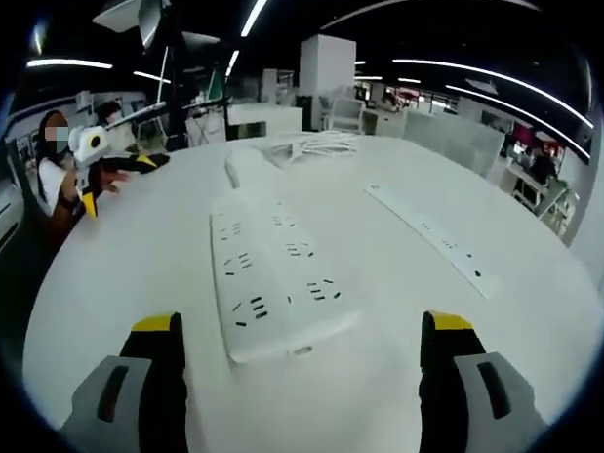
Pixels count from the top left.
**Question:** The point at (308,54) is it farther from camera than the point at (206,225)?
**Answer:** Yes

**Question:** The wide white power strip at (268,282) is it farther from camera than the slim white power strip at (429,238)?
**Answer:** No

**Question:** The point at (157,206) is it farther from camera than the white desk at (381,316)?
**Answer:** Yes

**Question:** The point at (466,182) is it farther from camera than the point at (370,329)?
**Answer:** Yes

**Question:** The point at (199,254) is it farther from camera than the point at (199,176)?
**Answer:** No

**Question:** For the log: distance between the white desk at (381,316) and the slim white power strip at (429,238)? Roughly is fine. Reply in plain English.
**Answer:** The 3D distance between the white desk at (381,316) and the slim white power strip at (429,238) comes to 14 centimetres.

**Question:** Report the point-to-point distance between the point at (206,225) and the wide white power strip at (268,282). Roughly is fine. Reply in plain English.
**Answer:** The distance of the point at (206,225) from the wide white power strip at (268,282) is about 15 centimetres.

